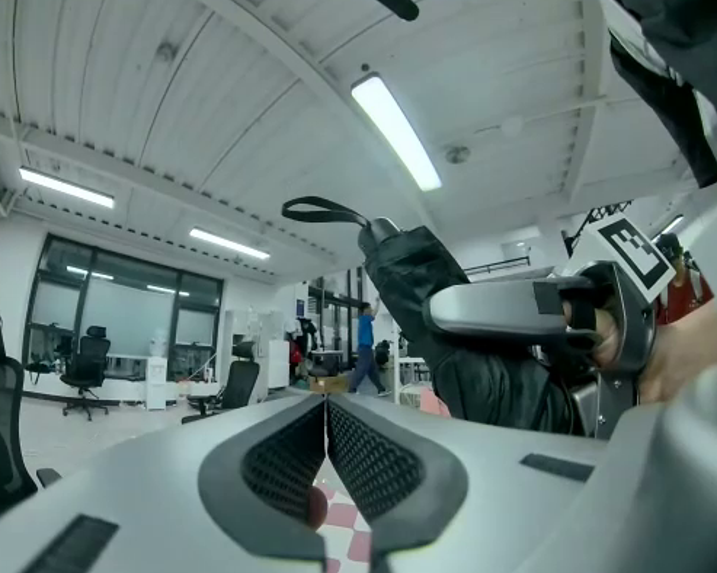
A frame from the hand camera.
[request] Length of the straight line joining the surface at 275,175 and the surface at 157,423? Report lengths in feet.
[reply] 11.9 feet
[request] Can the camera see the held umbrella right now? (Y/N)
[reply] Y
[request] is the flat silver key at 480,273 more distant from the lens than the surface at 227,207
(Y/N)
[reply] not in this picture
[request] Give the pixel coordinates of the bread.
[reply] no bread visible
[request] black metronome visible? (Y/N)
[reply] N
